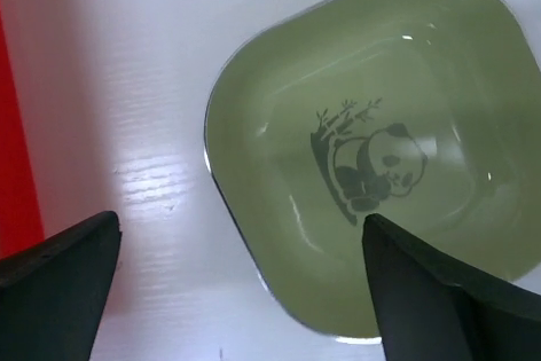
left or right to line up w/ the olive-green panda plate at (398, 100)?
Right.
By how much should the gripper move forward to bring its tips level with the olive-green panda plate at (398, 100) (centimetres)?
8.4 centimetres.
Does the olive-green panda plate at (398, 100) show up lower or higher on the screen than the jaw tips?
Higher.
